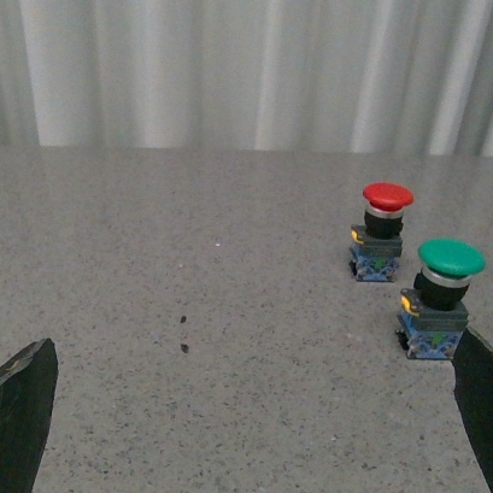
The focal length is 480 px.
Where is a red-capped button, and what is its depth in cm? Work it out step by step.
Location: (387, 197)
Endpoints: (364, 197), (412, 197)
Size in the image = 412 - 364 = 48 px
True size ~ 3.6 cm
Distance from the camera = focal length * true size / size in the image = 480 * 3.6 / 48 = 36.0 cm
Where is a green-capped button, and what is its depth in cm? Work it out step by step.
Location: (449, 257)
Endpoints: (421, 258), (483, 258)
Size in the image = 483 - 421 = 62 px
True size ~ 3.6 cm
Distance from the camera = focal length * true size / size in the image = 480 * 3.6 / 62 = 27.9 cm
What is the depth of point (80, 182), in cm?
60.0
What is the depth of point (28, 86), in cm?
69.2
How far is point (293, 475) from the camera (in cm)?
24.3
